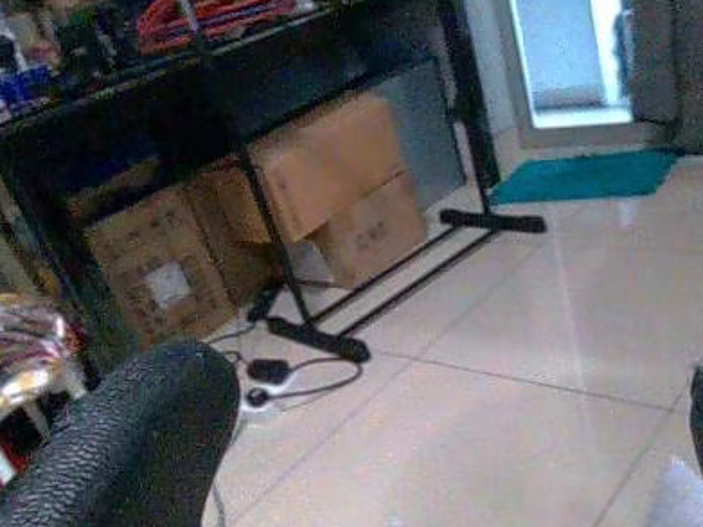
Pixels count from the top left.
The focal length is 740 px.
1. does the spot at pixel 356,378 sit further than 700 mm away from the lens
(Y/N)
Y.
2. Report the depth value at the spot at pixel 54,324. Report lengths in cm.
Around 140.9 cm.
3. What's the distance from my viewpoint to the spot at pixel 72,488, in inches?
Somewhere near 2.5 in.
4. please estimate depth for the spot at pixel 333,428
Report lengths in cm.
I'd say 137.6 cm.
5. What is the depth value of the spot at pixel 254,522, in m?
Roughly 1.199 m.
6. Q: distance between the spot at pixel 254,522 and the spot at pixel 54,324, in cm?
My estimate is 54.6 cm.
